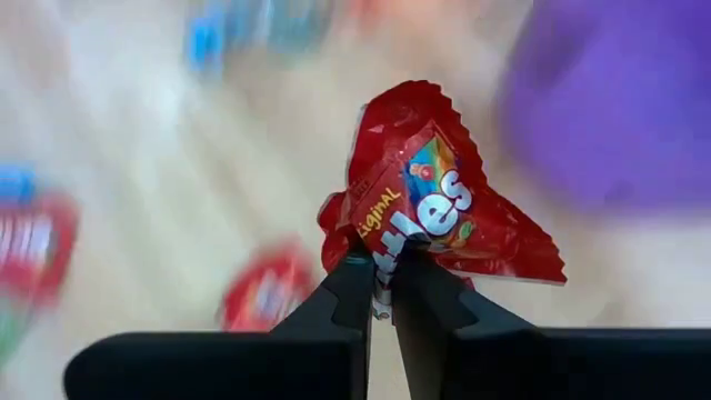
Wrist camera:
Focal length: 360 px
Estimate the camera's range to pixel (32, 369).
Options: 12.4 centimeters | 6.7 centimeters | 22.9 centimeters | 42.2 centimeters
22.9 centimeters
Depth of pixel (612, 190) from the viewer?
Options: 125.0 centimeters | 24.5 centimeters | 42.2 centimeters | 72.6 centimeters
24.5 centimeters
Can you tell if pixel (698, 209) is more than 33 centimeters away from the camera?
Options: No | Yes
No
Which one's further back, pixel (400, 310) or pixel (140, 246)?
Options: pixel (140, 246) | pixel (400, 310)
pixel (140, 246)
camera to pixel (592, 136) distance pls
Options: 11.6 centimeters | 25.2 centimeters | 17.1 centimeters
25.2 centimeters
